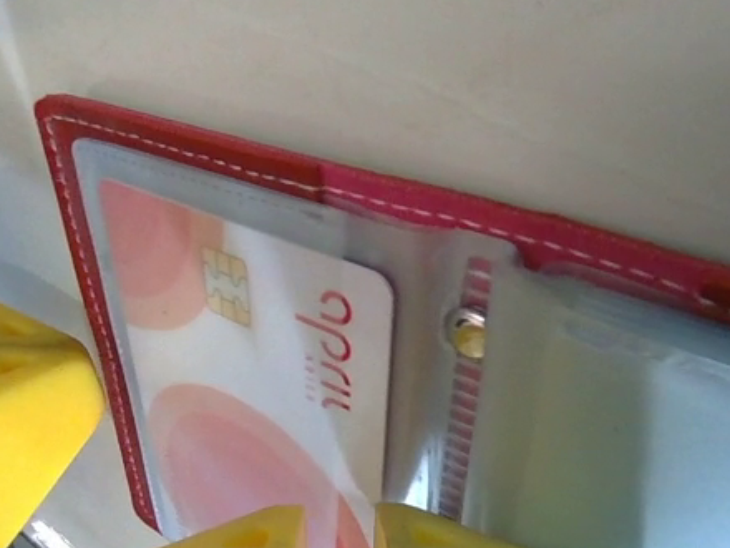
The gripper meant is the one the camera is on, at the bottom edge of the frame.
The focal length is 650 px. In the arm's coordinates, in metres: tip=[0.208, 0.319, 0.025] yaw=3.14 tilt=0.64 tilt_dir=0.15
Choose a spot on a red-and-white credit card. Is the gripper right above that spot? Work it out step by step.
Red-and-white credit card: pixel (253, 404)
Where the gripper would land: (361, 515)
Error right in the picture ≈ -0.020 m
Error up in the picture ≈ 0.012 m
Picture right, in the arm's axes = (cos(yaw), sin(yaw)) = (cos(3.14), sin(3.14)) = (-1.000, 0.002)
Picture up, in the arm's axes = (-sin(yaw), cos(yaw)) = (-0.002, -1.000)
Move = error right × picture right + error up × picture up = -0.020 × (-1.000, 0.002) + 0.012 × (-0.002, -1.000) = (0.020, -0.012) m
Goal = tip + move = (0.208, 0.319) + (0.020, -0.012) = (0.228, 0.307) m
Length of the move = √(0.020² + (-0.012)²) = 0.023 m
Lined up (within 0.02 m)? 0.023 ≥ 0.02, so no
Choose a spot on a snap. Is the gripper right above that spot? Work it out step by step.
Snap: pixel (468, 334)
Where the gripper would land: (361, 515)
Error right in the picture ≈ 0.012 m
Error up in the picture ≈ 0.037 m
Picture right, in the arm's axes = (cos(yaw), sin(yaw)) = (cos(3.14), sin(3.14)) = (-1.000, 0.002)
Picture up, in the arm's axes = (-sin(yaw), cos(yaw)) = (-0.002, -1.000)
Move = error right × picture right + error up × picture up = 0.012 × (-1.000, 0.002) + 0.037 × (-0.002, -1.000) = (-0.012, -0.037) m
Goal = tip + move = (0.208, 0.319) + (-0.012, -0.037) = (0.196, 0.282) m
Length of the move = √((-0.012)² + (-0.037)²) = 0.039 m
Lined up (within 0.02 m)? 0.039 ≥ 0.02, so no
